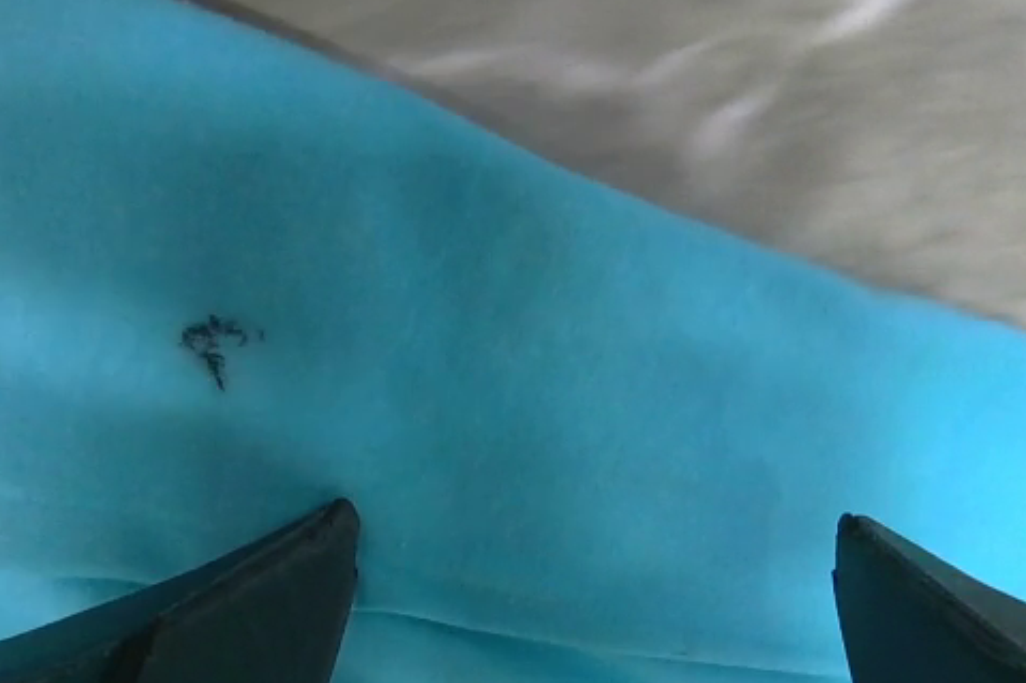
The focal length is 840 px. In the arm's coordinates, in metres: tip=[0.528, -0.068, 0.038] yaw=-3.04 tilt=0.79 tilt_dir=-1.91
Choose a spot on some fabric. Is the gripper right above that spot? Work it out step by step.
Fabric: at (600, 418)
Going straight down, the gripper lands at: (552, 497)
Gap right in the picture ≈ 0.010 m
Gap up in the picture ≈ 0.016 m
Picture right, in the arm's axes = (cos(yaw), sin(yaw)) = (cos(-3.04), sin(-3.04)) = (-0.995, -0.101)
Picture up, in the arm's axes = (-sin(yaw), cos(yaw)) = (0.101, -0.995)
Move = gap right * picture right + gap up * picture up = 0.010 * (-0.995, -0.101) + 0.016 * (0.101, -0.995) = (-0.008, -0.017) m
Target = tip + move = (0.528, -0.068) + (-0.008, -0.017) = (0.520, -0.085) m
Length of the move = sqrt((-0.008)^2 + (-0.017)^2) = 0.019 m
Lined up (within 0.02 m)? 0.019 < 0.02, so yes
